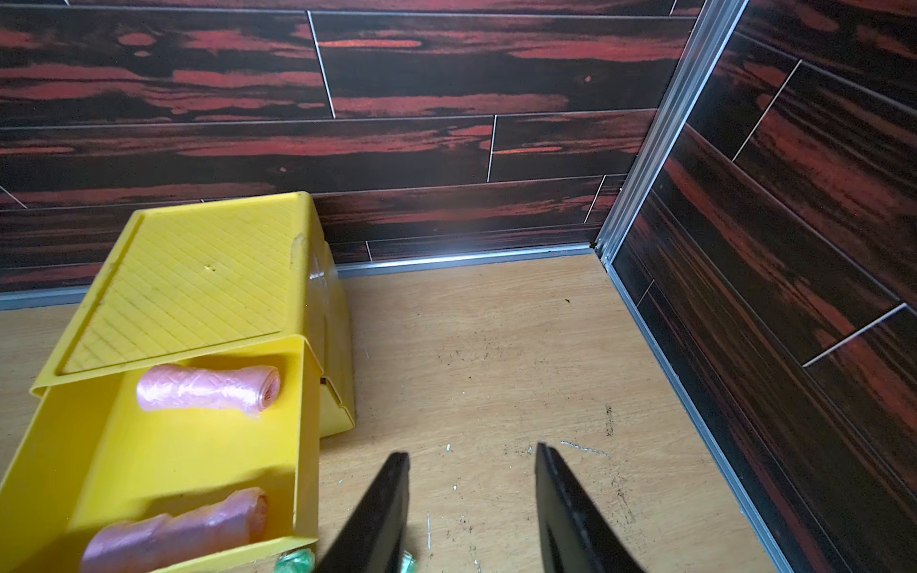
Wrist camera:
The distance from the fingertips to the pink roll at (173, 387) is 30.8 cm.
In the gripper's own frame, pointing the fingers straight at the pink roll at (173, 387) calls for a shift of 25.0 cm left and 10.8 cm down.
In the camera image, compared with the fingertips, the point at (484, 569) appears lower.
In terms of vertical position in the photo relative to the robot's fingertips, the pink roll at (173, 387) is further up.
